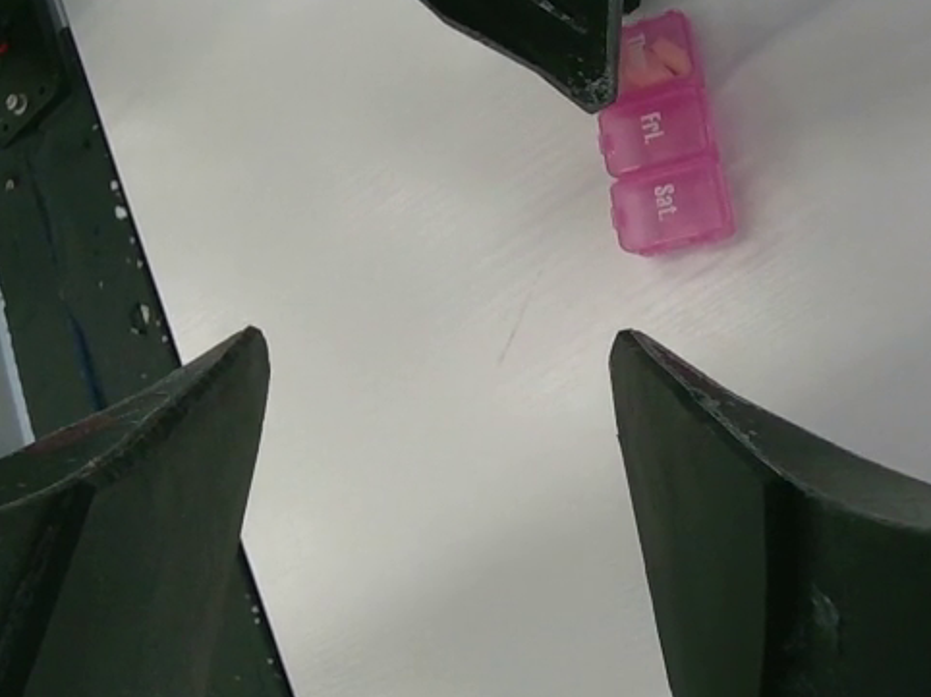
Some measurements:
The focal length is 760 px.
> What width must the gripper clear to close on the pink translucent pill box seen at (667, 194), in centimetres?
3.9 centimetres.
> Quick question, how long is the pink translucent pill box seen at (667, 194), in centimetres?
8.5 centimetres.
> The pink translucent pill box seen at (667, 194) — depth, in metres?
0.268 metres.
